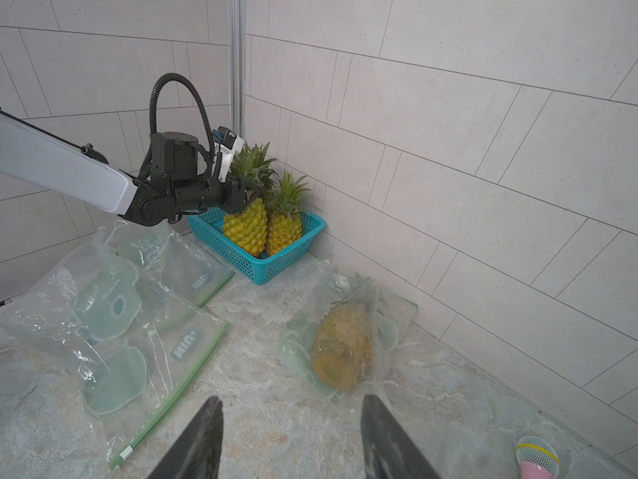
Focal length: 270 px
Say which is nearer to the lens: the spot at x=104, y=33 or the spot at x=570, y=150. the spot at x=570, y=150
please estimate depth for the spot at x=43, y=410 37 centimetres
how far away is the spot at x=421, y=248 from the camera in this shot 60 centimetres
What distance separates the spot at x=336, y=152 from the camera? 64 centimetres
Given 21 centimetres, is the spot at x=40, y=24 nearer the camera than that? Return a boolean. false
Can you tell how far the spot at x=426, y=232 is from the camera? 58 centimetres
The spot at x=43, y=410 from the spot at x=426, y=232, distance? 74 centimetres
